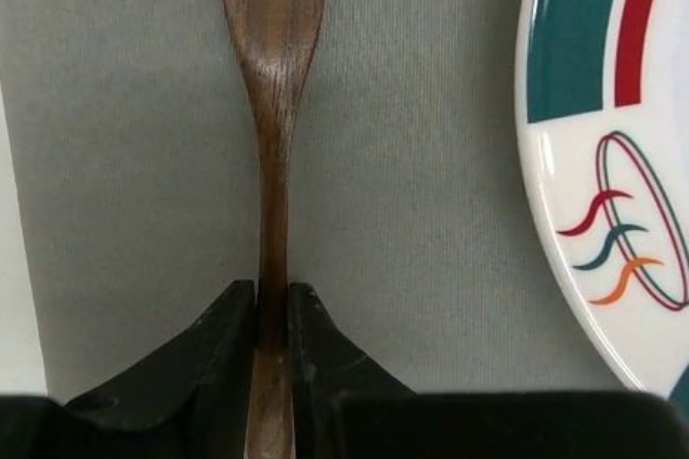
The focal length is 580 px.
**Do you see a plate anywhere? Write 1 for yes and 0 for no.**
1

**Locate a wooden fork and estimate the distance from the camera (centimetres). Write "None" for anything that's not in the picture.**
<272, 25>, 13.6 cm

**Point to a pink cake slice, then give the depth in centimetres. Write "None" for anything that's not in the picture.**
None

